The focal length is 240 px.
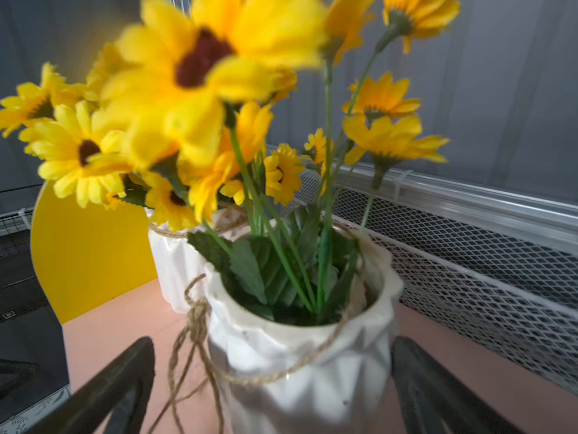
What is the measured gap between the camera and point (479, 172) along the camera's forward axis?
10.43 inches

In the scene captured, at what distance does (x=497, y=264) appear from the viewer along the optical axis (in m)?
0.23

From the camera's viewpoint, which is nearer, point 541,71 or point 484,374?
point 484,374

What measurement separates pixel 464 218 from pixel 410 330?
12.8 cm

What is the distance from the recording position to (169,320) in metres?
0.18

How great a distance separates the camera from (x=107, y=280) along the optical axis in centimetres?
19.6

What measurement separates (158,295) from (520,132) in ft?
1.16

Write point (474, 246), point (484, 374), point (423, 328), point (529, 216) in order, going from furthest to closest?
point (474, 246), point (529, 216), point (423, 328), point (484, 374)

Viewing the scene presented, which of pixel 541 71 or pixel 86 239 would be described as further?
pixel 541 71

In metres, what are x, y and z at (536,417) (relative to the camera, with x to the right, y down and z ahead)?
(0.123, 0.093, 0.129)

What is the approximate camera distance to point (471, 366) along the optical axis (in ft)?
0.50

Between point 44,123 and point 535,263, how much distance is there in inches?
13.18

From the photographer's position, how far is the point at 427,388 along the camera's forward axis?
76mm

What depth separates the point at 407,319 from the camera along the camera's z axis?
7.20 inches

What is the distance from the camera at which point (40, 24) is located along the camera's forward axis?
38.1cm

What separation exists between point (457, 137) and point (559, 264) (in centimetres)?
13.6

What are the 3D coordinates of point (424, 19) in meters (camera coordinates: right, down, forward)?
(0.053, -0.072, 0.097)

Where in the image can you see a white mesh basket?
(503, 286)
